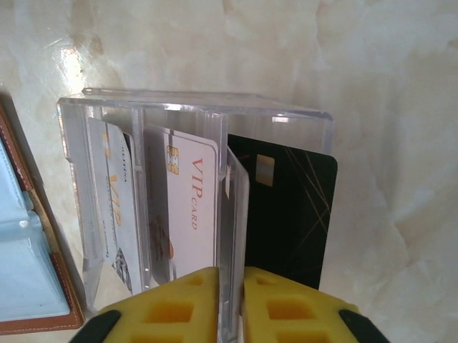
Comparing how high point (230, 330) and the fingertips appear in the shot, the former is lower.
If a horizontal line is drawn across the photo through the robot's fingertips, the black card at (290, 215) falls above it.
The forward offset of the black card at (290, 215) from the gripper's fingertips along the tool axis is 0.5 inches.
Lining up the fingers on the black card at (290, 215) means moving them 0.8 inches right and 0.7 inches up.
